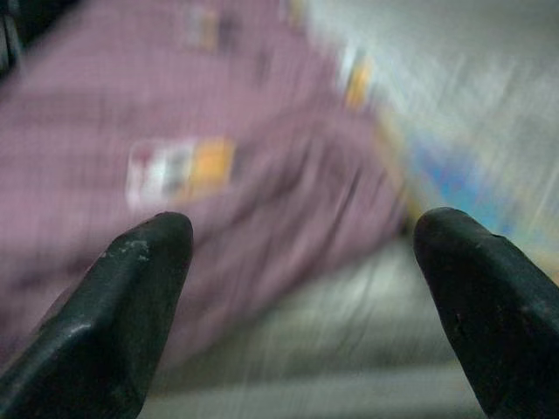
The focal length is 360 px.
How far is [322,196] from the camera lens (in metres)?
0.275

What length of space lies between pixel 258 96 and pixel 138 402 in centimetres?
45.9

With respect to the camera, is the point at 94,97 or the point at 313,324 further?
the point at 94,97

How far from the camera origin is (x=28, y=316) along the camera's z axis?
7.16 inches

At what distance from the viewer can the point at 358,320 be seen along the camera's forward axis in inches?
10.19

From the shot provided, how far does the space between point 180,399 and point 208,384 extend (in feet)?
0.072

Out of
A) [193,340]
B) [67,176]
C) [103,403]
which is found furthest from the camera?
[67,176]

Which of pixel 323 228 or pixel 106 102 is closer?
pixel 323 228

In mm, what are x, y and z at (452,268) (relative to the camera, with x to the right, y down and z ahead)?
(39, 13, 82)

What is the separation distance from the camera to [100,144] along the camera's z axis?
353 mm

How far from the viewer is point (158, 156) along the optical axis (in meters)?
0.341

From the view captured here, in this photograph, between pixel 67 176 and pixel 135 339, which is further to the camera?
pixel 67 176

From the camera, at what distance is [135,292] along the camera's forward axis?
0.065 meters

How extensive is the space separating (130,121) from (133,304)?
382mm

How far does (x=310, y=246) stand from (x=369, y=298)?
66mm

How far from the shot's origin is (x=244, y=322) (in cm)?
23.1

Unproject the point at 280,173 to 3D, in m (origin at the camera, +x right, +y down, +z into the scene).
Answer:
(0.000, -0.028, 0.270)

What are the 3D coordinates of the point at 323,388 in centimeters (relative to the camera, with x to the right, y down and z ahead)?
(3.2, 13.4, 26.9)

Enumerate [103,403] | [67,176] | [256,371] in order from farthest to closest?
[67,176] → [256,371] → [103,403]

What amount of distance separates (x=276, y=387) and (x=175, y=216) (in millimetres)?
206

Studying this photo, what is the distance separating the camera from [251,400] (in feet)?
0.854

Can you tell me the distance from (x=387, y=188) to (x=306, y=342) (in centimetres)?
15.0

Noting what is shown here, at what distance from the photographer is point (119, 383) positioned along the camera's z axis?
63mm
